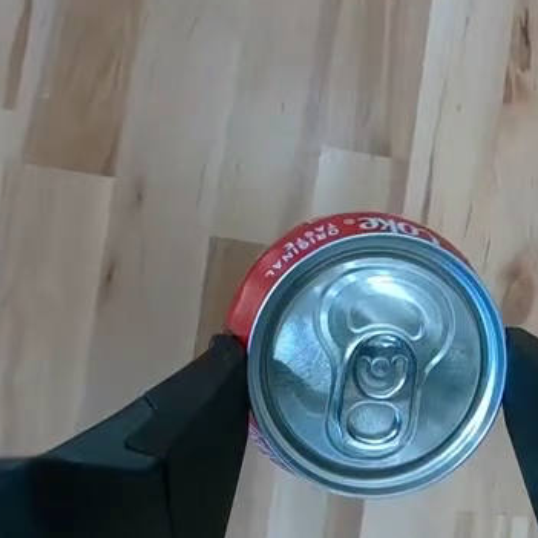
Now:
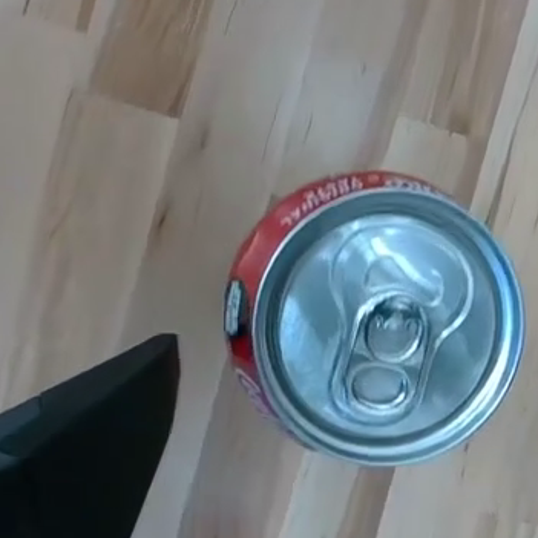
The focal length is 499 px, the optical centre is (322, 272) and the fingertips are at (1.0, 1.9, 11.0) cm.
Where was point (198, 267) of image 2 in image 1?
[151, 316]
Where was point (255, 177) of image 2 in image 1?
[192, 222]
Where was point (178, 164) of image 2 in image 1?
[118, 221]
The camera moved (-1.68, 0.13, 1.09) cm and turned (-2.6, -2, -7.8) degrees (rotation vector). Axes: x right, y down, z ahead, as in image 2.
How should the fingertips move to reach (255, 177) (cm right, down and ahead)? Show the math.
Match in image 1: (192, 222)
Lens distortion: small
With the camera's turn undone = (192, 222) rotated by (2.6, 2, 7.8) degrees = (219, 184)
Shift in x = 219 - 255 = -36 px
Pixels from centre = 219 - 322 = -103 px
Depth = (focal length × move right - pixels from centre × move ahead) / shift = (499 × (-1.68) - (-103) × 1.09) / (-36) = (-838.32 - (-112.27)) / (-36) = -726.05 / (-36) = 20.2 cm
Right of the camera = (x - centre x) × depth / focal length = (255 - 322) × 20.2 / 499 = -2.7 cm
Down from the camera = (y - centre y) × depth / focal length = (177 - 272) × 20.2 / 499 = -3.8 cm
From the fingertips = (right, down, depth) - fingertips = (-2.7, -3.8, 20.2) - (1.0, 1.9, 11.0) = (-3.7, -5.7, 9.2) cm
If I closed now, would that point be between the fingertips? no
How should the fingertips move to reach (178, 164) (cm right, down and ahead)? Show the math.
Match in image 1: (118, 221)
Lens distortion: small
With the camera's turn undone = (118, 221) rotated by (2.6, 2, 7.8) degrees = (147, 173)
Shift in x = 147 - 178 = -31 px
Pixels from centre = 147 - 322 = -175 px
Depth = (focal length × move right - pixels from centre × move ahead) / shift = (499 × (-1.68) - (-175) × 1.09) / (-31) = (-838.32 - (-190.75)) / (-31) = -647.57 / (-31) = 20.9 cm
Right of the camera = (x - centre x) × depth / focal length = (178 - 322) × 20.9 / 499 = -6.0 cm
Down from the camera = (y - centre y) × depth / focal length = (164 - 272) × 20.9 / 499 = -4.5 cm
From the fingertips = (right, down, depth) - fingertips = (-6.0, -4.5, 20.9) - (1.0, 1.9, 11.0) = (-7.0, -6.4, 9.9) cm
If I closed now, would that point be between the fingertips? no
